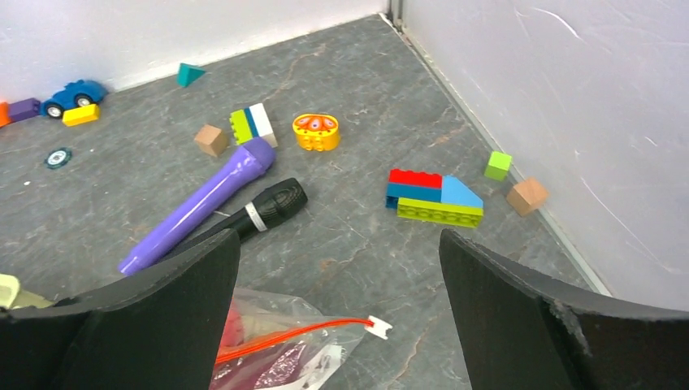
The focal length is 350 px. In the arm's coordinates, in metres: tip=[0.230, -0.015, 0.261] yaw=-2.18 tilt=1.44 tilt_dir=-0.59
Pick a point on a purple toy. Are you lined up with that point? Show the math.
Purple toy: at (252, 158)
Where the gripper would land if lowered vertically: (365, 340)
Error right in the image ≈ -0.137 m
Error up in the image ≈ 0.212 m
Image right, in the arm's axes = (cos(yaw), sin(yaw)) = (cos(-2.18), sin(-2.18)) = (-0.572, -0.820)
Image up, in the arm's axes = (-sin(yaw), cos(yaw)) = (0.820, -0.572)
Move = error right × image right + error up × image up = -0.137 × (-0.572, -0.820) + 0.212 × (0.820, -0.572) = (0.252, -0.009) m
New position = tip + move = (0.230, -0.015) + (0.252, -0.009) = (0.482, -0.024) m
Distance to move = √(0.252² + (-0.009)²) = 0.252 m
Lined up (within 0.02 m)? 0.252 ≥ 0.02, so no
